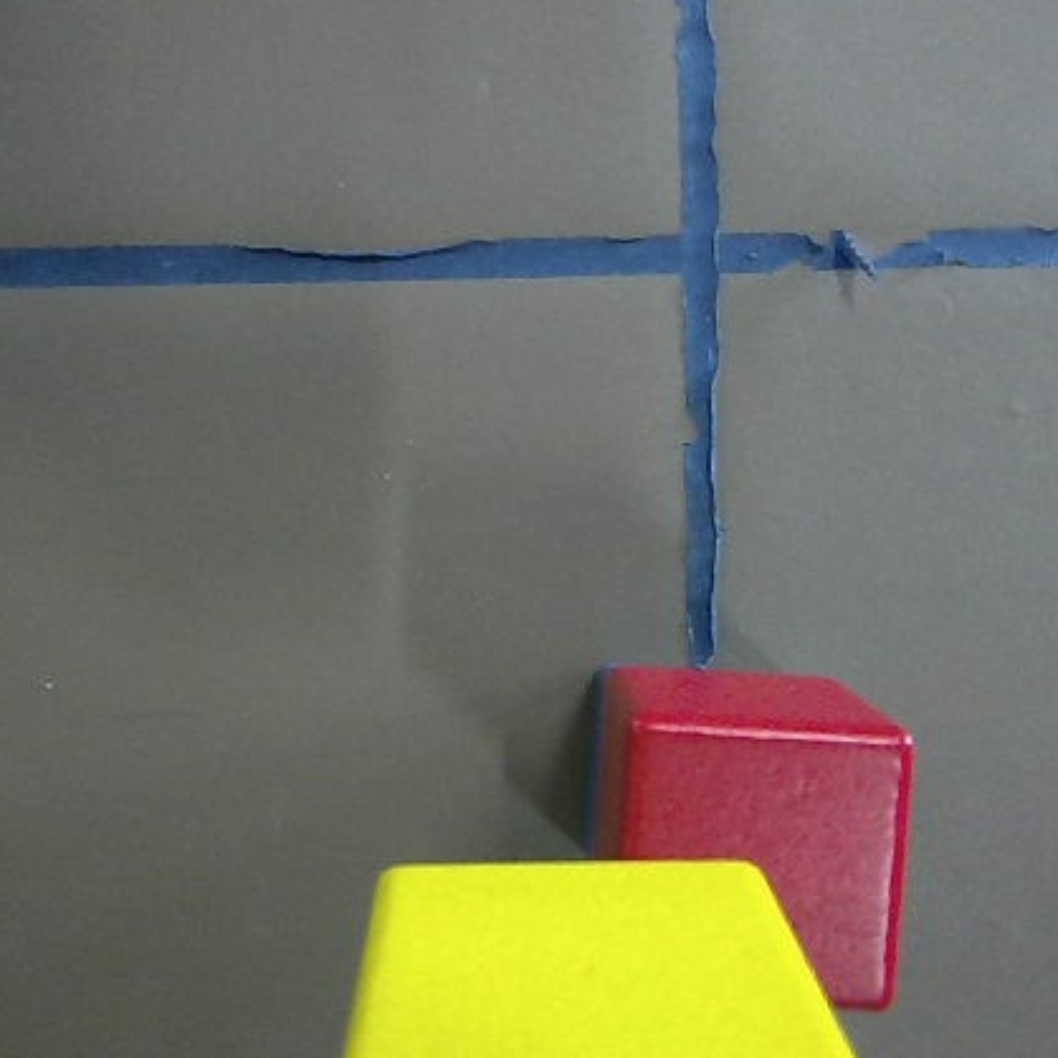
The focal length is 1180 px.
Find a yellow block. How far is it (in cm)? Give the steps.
Position in the image: (636, 985)
Edges: (360, 979), (813, 979)
Apparent span = 813 − 360 = 453 px
Physical span ≈ 5.5 cm
Distance = focal length × physical span / apparent span = 1180 × 5.5 / 453 = 14.3 cm
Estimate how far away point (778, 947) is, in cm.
14.9
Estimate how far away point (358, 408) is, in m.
0.299
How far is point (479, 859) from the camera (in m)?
0.302
